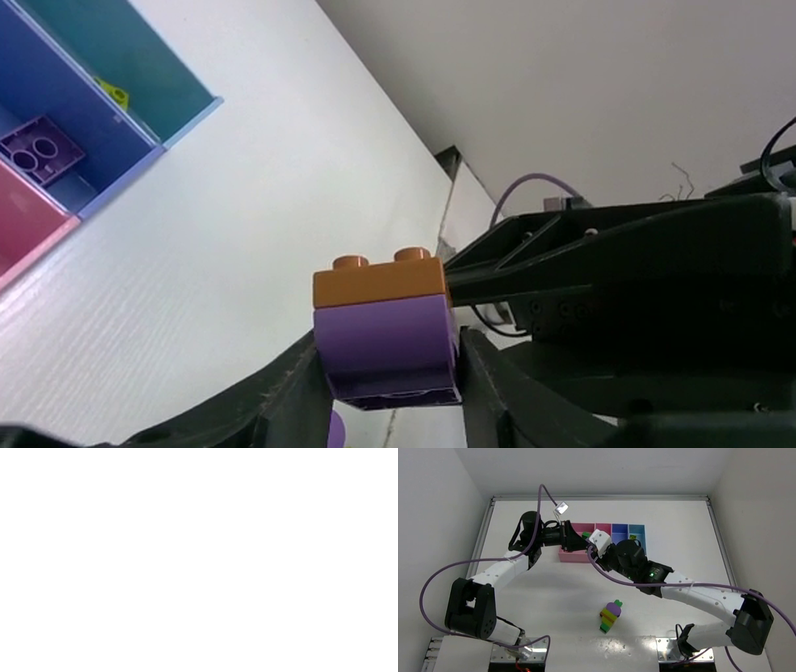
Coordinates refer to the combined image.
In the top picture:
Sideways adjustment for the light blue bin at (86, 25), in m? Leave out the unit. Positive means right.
-0.22
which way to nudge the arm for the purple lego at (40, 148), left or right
left
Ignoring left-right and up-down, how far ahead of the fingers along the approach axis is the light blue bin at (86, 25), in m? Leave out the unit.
0.27
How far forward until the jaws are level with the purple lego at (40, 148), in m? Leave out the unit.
0.18
